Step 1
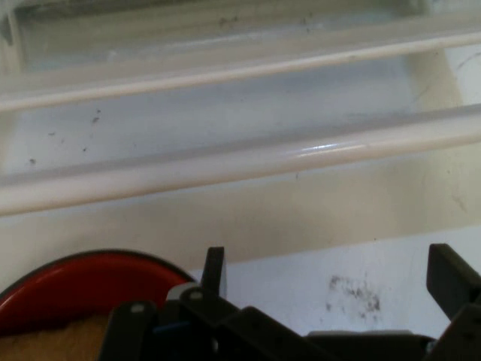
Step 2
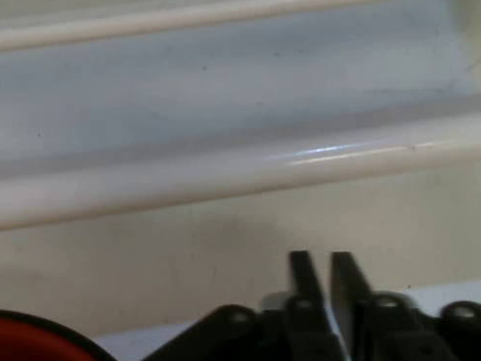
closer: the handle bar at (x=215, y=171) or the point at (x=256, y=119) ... the handle bar at (x=215, y=171)
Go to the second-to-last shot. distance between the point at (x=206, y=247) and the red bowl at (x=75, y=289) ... 9.4 centimetres
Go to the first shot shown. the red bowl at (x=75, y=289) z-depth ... 26.3 centimetres
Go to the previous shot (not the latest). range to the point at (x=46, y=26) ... 43.0 centimetres
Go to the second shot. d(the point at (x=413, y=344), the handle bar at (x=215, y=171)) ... 7.0 centimetres
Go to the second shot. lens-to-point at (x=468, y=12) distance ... 34.8 centimetres
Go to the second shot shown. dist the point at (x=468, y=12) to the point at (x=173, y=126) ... 18.2 centimetres
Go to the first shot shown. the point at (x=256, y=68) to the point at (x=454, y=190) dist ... 20.3 centimetres
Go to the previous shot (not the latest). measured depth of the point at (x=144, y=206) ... 34.1 centimetres
